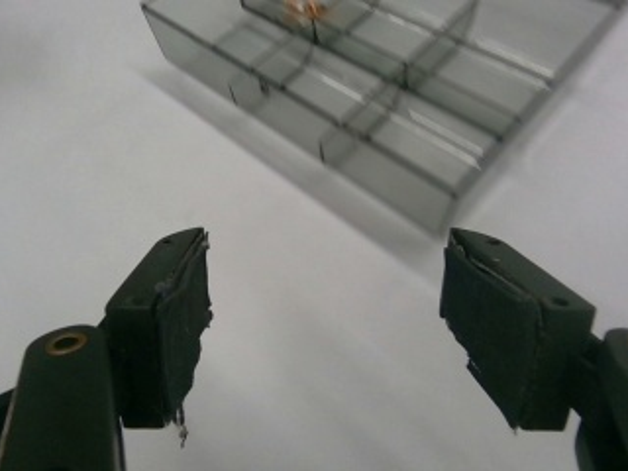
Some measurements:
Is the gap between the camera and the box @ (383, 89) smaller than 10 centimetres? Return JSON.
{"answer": false}
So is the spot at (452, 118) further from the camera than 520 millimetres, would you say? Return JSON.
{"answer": false}
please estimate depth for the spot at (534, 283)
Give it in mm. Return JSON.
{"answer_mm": 75}
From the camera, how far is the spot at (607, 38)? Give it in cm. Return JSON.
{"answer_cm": 23.7}
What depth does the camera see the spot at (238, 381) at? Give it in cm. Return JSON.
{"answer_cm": 16.5}
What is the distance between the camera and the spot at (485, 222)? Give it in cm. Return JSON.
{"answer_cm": 18.9}
